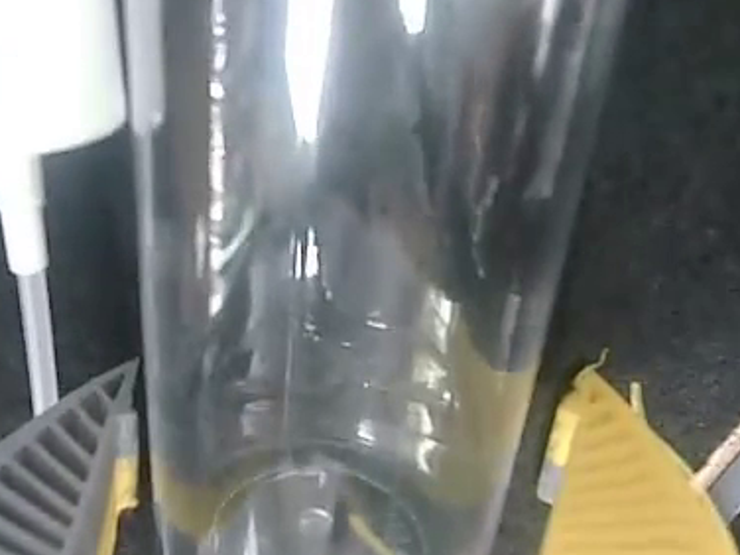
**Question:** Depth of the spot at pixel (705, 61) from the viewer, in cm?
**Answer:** Estimated at 12.2 centimeters.

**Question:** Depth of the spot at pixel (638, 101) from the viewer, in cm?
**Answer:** Estimated at 12.3 centimeters.

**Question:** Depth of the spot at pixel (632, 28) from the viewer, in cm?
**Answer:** Estimated at 11.8 centimeters.

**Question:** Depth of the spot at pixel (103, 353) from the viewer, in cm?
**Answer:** Estimated at 13.2 centimeters.

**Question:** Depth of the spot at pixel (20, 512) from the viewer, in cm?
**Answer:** Estimated at 9.5 centimeters.

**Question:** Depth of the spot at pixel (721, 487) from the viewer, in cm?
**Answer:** Estimated at 16.1 centimeters.

